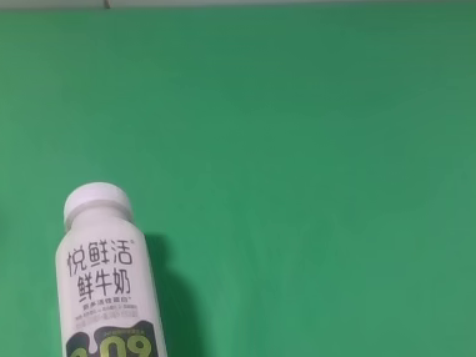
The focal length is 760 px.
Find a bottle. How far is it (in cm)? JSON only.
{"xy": [114, 318], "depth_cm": 37.1}
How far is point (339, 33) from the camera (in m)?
0.648
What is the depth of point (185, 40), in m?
0.641
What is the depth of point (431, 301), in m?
0.454
